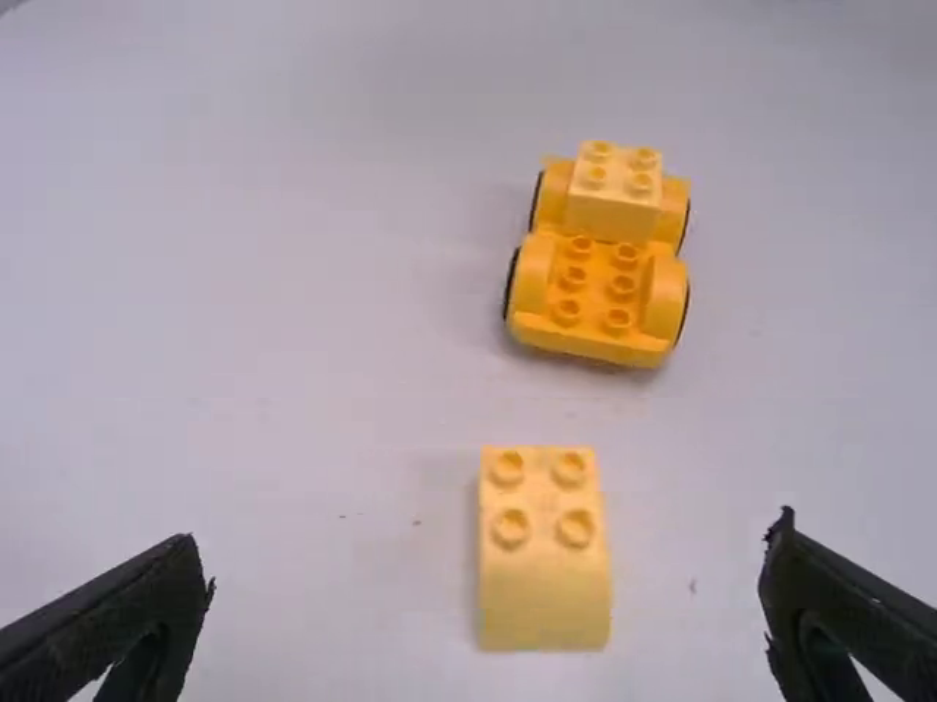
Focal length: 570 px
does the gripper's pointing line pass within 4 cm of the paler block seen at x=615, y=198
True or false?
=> false
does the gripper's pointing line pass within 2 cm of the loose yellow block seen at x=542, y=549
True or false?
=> false
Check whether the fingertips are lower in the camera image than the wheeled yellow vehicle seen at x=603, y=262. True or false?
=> True.
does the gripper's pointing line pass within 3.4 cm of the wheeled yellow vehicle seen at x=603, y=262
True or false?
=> false
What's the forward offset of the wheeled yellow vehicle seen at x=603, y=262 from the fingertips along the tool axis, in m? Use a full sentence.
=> Along the gripper's pointing direction, the wheeled yellow vehicle seen at x=603, y=262 lies ahead of the fingertips by 0.128 m.
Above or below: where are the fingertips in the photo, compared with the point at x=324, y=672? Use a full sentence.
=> The fingertips appear above the point at x=324, y=672 in the photo.
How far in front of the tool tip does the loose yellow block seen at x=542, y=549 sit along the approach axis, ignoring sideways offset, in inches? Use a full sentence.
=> The forward offset of the loose yellow block seen at x=542, y=549 from the gripper's fingertips along the gripper's axis is 1.5 in.
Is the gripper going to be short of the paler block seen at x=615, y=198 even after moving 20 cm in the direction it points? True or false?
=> false
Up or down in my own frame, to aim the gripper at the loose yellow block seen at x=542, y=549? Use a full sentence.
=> For pointing at the loose yellow block seen at x=542, y=549, the required vertical shift in the gripper's own frame is down.
